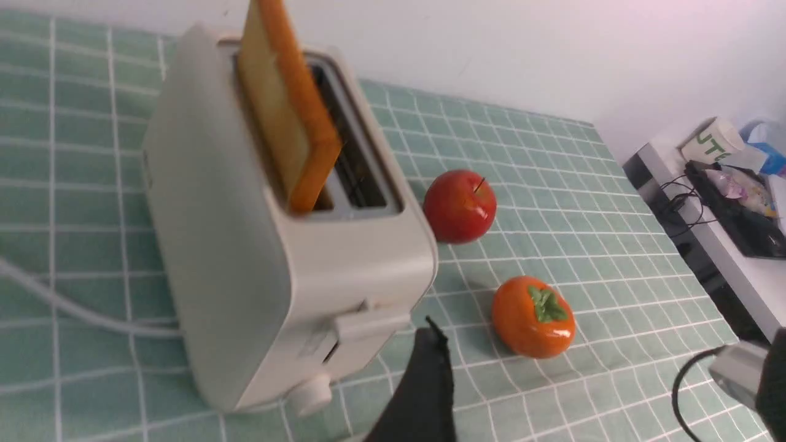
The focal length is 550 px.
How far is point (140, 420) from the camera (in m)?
0.362
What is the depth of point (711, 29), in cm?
91.8
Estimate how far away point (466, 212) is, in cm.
58.1
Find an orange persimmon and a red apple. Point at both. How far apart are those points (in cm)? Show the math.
Orange persimmon: at (532, 316), depth ≈ 54.5 cm
Red apple: at (459, 205), depth ≈ 58.0 cm
Gap in the image plane ≈ 12.9 cm
Depth gap = 58.0 − 54.5 = 3.5 cm
Distance = √(gap in the image plane² + depth gap²) = √(12.9² + 3.5²) = 13.4 cm
